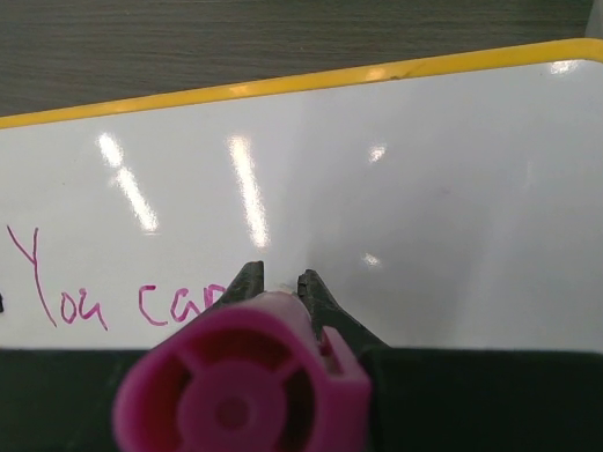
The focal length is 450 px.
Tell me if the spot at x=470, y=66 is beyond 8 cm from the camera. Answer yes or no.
yes
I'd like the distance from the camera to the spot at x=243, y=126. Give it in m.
0.175 m
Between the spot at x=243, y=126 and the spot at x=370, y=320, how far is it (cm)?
9.1 cm
